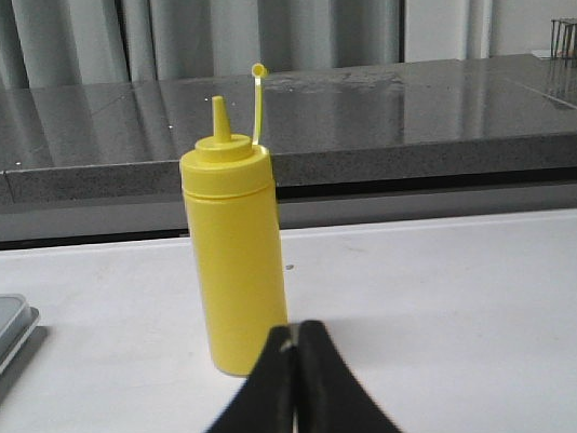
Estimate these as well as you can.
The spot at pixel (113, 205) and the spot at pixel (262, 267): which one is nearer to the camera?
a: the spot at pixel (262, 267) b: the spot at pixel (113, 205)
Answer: a
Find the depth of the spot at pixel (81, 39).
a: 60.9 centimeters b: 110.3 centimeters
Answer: b
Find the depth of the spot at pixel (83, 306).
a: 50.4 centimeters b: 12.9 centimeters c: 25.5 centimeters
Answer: a
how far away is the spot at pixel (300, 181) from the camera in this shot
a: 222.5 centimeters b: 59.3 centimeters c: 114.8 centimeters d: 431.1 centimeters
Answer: b
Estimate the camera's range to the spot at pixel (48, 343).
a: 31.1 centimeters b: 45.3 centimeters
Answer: b
